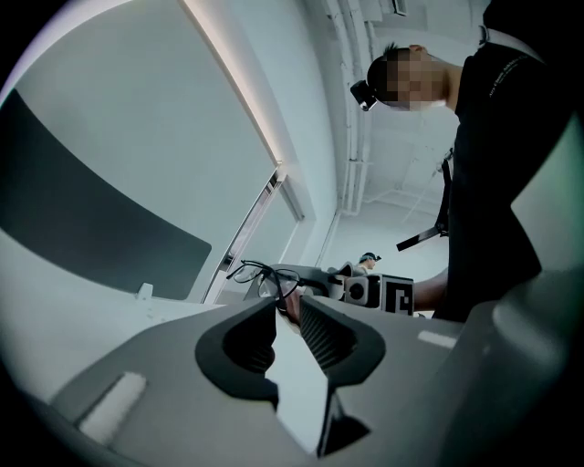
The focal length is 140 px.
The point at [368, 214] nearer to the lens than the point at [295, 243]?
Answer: no
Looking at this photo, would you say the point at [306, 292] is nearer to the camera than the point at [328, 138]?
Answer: yes
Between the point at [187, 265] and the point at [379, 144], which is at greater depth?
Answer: point at [379, 144]
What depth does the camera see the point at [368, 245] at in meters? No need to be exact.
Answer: 2.4
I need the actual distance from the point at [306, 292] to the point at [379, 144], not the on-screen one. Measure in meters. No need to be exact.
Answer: 2.3
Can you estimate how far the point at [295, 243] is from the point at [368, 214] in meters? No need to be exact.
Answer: 1.9
